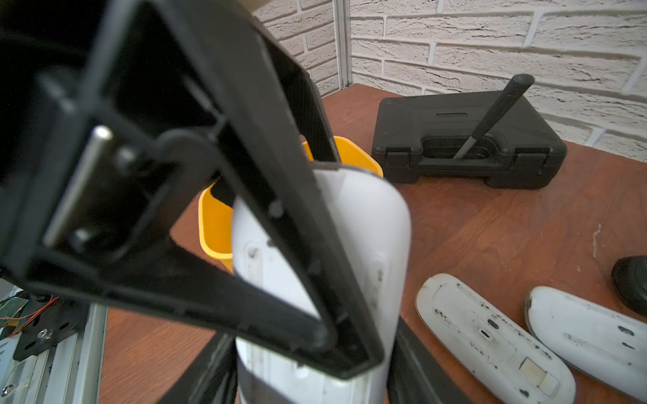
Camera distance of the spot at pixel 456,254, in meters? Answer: 0.270 m
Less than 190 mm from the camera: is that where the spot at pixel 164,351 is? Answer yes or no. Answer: no
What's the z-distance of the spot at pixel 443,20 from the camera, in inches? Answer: 19.2 in
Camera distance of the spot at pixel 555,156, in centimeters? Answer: 28.0 cm
